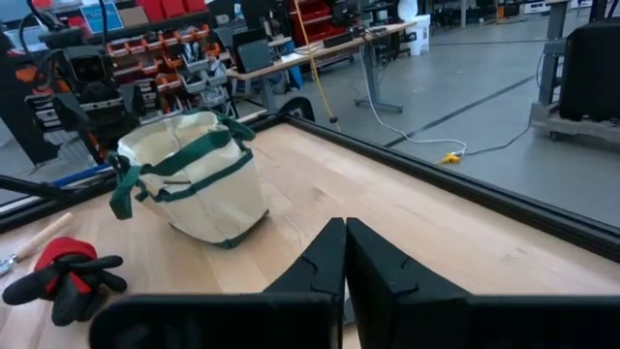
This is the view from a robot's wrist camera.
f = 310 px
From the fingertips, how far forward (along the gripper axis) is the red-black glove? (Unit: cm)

19.3 cm.

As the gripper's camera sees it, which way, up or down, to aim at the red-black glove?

Down.

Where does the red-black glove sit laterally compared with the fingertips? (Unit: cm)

Left: 28.5 cm.

